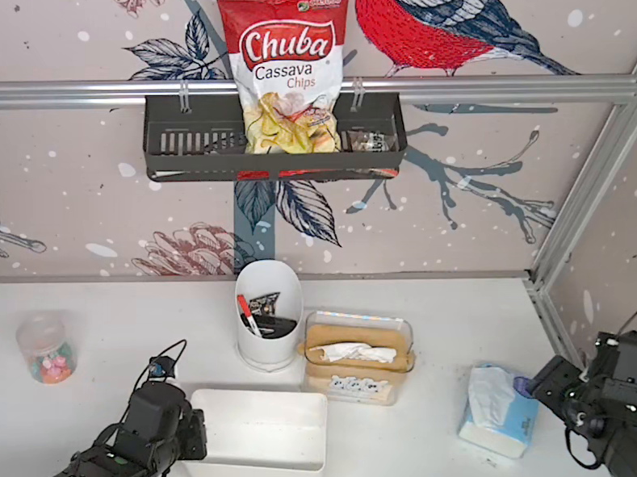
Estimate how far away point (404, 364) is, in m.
0.993
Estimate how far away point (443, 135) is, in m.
1.066
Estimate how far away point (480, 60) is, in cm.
95.1
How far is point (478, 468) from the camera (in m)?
0.964
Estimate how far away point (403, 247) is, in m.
1.243
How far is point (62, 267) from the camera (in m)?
1.250
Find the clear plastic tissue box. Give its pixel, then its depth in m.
(347, 357), 0.949 m
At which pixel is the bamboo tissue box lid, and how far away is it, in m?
(395, 337), 1.031 m
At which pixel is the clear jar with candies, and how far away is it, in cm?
(52, 357), 106.6 cm
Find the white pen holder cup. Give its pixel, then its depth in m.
(268, 293), 1.051 m
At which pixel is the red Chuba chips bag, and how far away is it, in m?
(288, 55), 0.818 m
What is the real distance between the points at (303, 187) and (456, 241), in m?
0.362
